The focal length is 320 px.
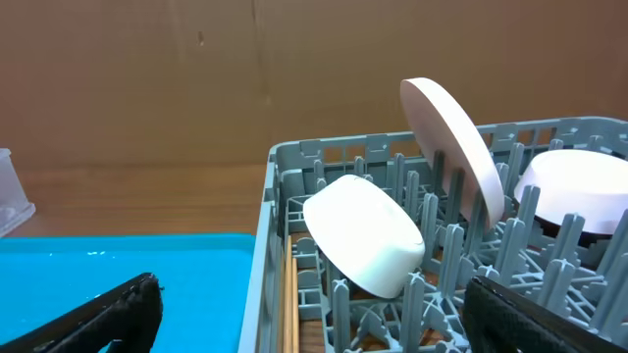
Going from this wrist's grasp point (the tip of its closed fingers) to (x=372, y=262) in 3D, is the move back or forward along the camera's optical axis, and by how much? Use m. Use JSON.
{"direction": "forward", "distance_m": 0.147}

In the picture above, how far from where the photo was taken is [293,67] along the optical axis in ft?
1.85

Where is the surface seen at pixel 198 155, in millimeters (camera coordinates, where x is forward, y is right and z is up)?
(656, -232, 40)

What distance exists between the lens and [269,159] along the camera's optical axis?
403 mm

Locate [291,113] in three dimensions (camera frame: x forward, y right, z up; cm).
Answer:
(59.9, -3.6, 11.6)

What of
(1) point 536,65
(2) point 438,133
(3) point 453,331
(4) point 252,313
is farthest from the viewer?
(1) point 536,65

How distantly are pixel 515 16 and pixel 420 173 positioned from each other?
30.2 centimetres

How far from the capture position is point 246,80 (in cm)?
58.1

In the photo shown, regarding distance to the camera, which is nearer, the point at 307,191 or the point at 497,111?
the point at 307,191

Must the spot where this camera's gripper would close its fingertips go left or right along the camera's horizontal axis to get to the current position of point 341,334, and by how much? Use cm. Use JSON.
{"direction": "right", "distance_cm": 2.2}

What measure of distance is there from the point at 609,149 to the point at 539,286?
28.4 cm

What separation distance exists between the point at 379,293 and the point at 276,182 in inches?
7.06

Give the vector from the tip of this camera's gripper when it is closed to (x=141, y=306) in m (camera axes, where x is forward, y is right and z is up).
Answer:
(-0.010, -0.045, -0.001)

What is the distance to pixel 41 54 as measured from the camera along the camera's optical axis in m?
0.59

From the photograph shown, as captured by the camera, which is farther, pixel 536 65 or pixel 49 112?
pixel 49 112

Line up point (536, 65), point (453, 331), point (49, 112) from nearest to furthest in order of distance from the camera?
1. point (453, 331)
2. point (536, 65)
3. point (49, 112)

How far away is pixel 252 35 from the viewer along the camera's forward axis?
546mm

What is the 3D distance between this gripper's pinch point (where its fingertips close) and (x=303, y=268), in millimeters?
271

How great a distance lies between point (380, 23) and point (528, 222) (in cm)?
37.3

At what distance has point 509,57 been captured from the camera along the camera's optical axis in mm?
526

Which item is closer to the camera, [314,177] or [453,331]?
[453,331]

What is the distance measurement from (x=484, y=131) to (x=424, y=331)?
0.30m

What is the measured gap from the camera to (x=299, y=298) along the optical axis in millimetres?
309

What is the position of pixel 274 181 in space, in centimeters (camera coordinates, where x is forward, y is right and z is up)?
(35.5, -4.1, -0.8)

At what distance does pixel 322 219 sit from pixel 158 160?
53.3 cm

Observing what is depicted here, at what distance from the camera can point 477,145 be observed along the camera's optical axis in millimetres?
263

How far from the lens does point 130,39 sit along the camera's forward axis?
1.859 feet
